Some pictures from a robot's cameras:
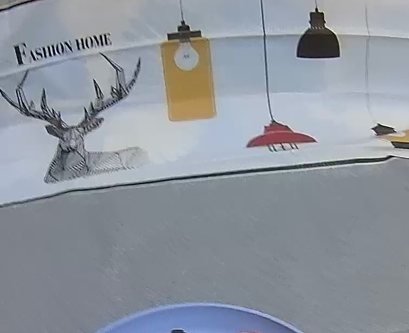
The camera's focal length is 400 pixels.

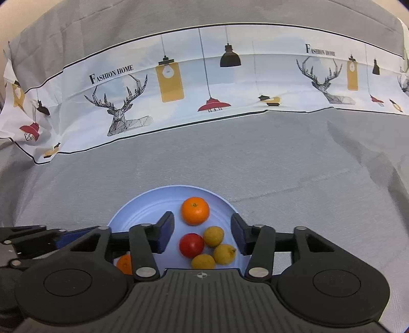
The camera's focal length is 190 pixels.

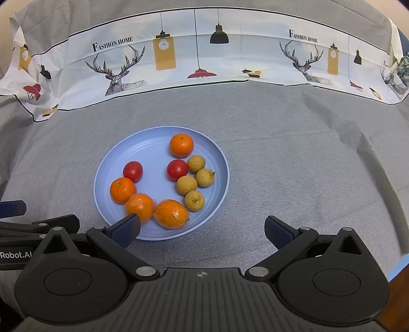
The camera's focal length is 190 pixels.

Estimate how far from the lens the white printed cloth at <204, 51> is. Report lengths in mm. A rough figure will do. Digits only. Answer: 510
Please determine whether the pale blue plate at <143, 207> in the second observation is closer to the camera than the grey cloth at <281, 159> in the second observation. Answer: yes
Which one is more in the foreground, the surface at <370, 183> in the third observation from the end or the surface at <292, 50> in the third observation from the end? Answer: surface at <370, 183> in the third observation from the end
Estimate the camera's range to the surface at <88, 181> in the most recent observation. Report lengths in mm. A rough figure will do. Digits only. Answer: 289
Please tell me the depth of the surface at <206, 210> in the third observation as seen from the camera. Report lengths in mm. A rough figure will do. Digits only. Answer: 245
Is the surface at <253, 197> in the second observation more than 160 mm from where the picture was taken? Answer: yes
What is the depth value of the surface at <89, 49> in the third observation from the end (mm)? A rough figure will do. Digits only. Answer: 507
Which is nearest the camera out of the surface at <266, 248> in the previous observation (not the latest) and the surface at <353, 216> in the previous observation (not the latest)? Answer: surface at <266, 248> in the previous observation (not the latest)
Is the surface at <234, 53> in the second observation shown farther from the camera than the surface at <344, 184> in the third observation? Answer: yes
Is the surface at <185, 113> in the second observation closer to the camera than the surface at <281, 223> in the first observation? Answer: no
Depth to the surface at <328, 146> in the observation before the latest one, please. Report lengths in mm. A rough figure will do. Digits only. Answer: 330
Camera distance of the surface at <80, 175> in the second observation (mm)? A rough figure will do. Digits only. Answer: 358
